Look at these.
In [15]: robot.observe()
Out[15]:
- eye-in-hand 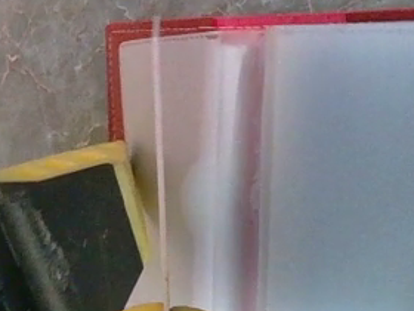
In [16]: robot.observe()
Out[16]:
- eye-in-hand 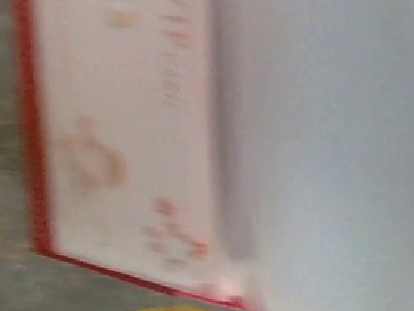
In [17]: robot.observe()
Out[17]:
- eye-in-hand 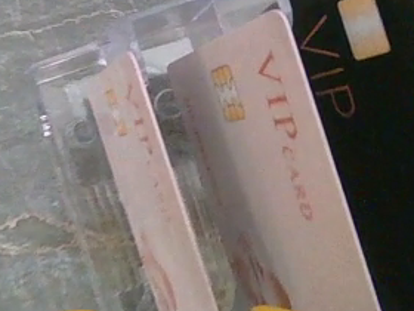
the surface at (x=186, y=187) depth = 0.17 metres
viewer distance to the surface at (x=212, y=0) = 0.17 metres
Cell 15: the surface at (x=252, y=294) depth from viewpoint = 0.14 metres
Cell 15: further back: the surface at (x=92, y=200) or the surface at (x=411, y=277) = the surface at (x=92, y=200)
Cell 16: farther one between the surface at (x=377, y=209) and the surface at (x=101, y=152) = the surface at (x=101, y=152)
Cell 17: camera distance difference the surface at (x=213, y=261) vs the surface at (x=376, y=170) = 0.07 metres
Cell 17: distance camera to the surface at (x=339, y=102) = 0.11 metres
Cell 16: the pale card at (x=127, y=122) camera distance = 0.16 metres
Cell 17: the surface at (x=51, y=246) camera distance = 0.17 metres
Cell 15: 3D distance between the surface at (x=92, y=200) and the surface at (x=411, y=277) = 0.08 metres
